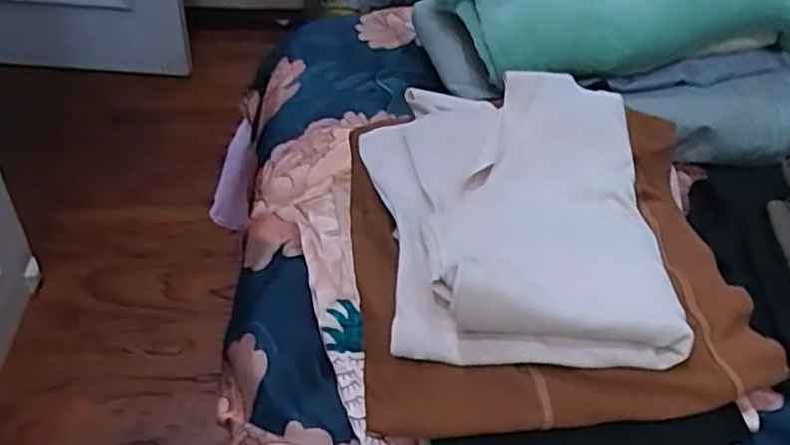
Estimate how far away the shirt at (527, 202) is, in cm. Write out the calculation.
Edge pixels: (390, 338), (694, 336)
Actual size ≈ 23.3 cm
Size in pixels = √((694 − 390)² + (338 − 336)²) = 304 px
Focal length ≈ 720 px
Distance from the camera = focal length × actual size ÷ size in pixels = 720 × 23.3 ÷ 304 = 55.2 cm
